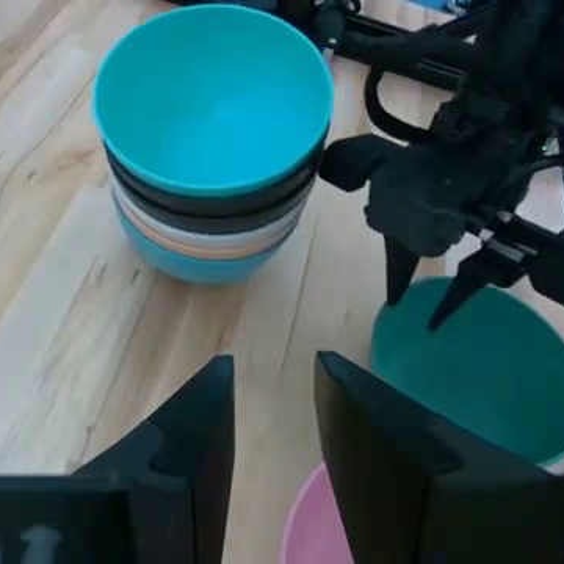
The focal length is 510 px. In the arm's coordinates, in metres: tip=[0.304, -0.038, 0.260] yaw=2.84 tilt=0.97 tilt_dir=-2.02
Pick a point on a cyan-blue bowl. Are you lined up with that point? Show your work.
Cyan-blue bowl: pixel (213, 102)
Where the gripper would land, going straight down: (161, 547)
Offset right in the picture ≈ 0.006 m
Offset up in the picture ≈ 0.269 m
Picture right, in the arm's axes = (cos(yaw), sin(yaw)) = (cos(2.84), sin(2.84)) = (-0.955, 0.297)
Picture up, in the arm's axes = (-sin(yaw), cos(yaw)) = (-0.297, -0.955)
Move = offset right * picture right + offset up * picture up = 0.006 * (-0.955, 0.297) + 0.269 * (-0.297, -0.955) = (-0.086, -0.255) m
New position = tip + move = (0.304, -0.038) + (-0.086, -0.255) = (0.218, -0.293) m
Length of the move = sqrt((-0.086)^2 + (-0.255)^2) = 0.269 m
Lined up (within 0.02 m)? 0.269 >= 0.02, so no
